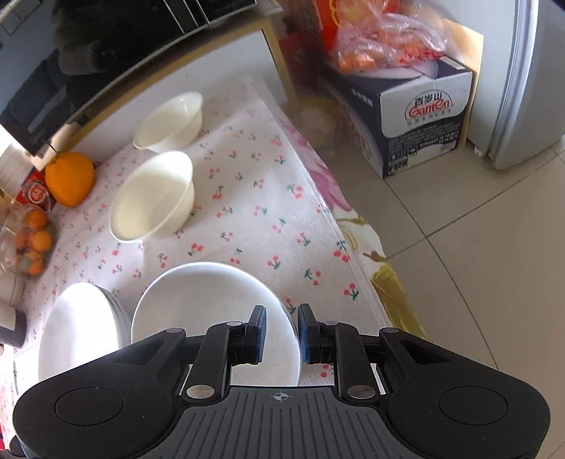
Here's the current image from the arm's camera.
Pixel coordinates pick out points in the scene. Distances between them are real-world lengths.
how far between the spot at (54, 323) and the spot at (331, 178)
Use a full sentence.
Going straight from the spot at (54, 323) to the spot at (331, 178) covers 14.2 inches.
How much distance separates the camera from the spot at (446, 182)? Use a full sentence.
The spot at (446, 182) is at a depth of 22.0 inches.
The spot at (412, 28) vs the spot at (331, 178): how much deeper into the scene is the first? Use a full sentence.
How much farther the spot at (412, 28) is than the spot at (331, 178) from the camera: 2.7 inches.
Depth estimate for the spot at (138, 155), please. Use a full sentence.
From the viewpoint of this photo, the spot at (138, 155) is 15.4 inches away.
